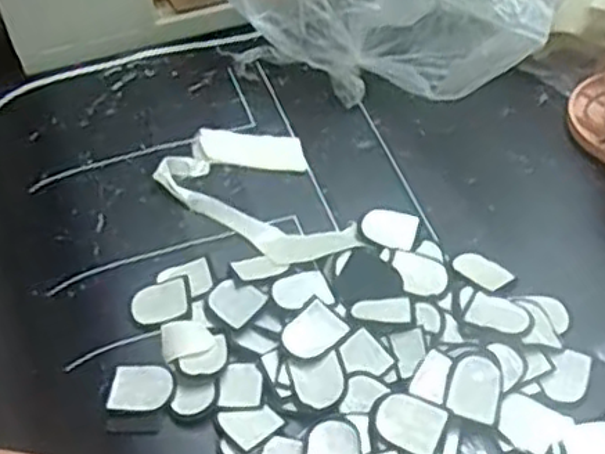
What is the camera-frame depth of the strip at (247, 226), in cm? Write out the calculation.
Edge pixels: (193, 137), (354, 248)
True span across the line of sight ~ 11.3 cm
Span in the image = sqrt((354 - 193)**2 + (248 - 137)**2) = 196 px
Focal length ~ 830 px
Depth = focal length * true span / span in the image = 830 * 11.3 / 196 = 47.9 cm
